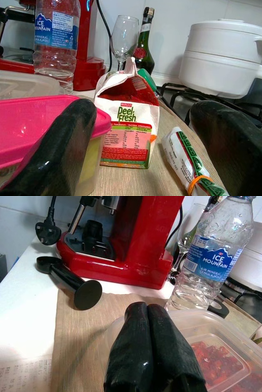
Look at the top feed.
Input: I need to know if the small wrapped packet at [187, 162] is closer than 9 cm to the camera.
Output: no
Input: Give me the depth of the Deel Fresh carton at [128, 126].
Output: Looks like 16.1 cm.
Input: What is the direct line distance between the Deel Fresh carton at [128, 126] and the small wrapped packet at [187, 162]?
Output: My estimate is 6.2 cm.
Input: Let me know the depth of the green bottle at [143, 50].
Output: It's 49.5 cm away.
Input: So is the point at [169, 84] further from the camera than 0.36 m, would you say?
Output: yes
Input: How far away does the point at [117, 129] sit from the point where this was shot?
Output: It's roughly 15.8 cm from the lens.
